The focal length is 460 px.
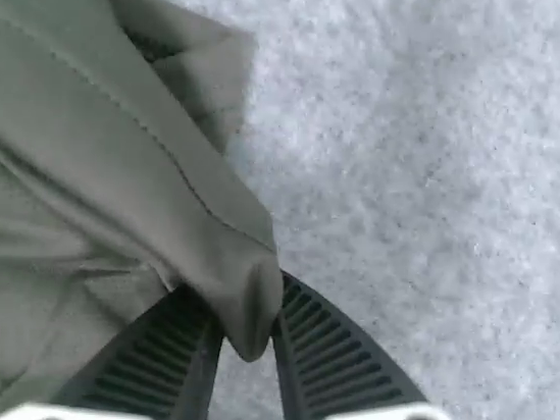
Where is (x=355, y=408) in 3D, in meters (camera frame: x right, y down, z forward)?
(0.013, 0.034, 0.083)

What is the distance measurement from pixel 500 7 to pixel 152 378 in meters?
0.16

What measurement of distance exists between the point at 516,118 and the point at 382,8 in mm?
64

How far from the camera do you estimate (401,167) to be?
0.505ft

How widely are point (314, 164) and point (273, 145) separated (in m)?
0.01

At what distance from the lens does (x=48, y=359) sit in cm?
12.2

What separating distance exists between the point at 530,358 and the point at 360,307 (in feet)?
0.26

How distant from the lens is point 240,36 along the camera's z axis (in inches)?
5.10

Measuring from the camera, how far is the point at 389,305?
6.34 inches

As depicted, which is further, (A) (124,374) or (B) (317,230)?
(B) (317,230)

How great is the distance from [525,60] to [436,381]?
11.8cm

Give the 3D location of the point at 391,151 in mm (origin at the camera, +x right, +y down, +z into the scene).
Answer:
(36, -19, 152)

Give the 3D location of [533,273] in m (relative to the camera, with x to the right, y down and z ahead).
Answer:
(0.096, 0.024, 0.179)

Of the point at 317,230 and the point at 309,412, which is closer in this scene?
the point at 309,412

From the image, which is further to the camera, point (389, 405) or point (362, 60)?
point (362, 60)

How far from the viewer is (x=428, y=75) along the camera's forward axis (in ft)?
0.50

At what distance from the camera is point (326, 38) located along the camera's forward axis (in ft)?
0.46

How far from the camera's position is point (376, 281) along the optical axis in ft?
0.52

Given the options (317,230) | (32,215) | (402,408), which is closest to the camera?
(402,408)

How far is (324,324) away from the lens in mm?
104

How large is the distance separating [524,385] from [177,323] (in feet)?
0.50

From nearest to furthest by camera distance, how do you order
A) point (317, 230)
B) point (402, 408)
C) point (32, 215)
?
point (402, 408) < point (32, 215) < point (317, 230)

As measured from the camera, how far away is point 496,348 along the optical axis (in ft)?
0.59
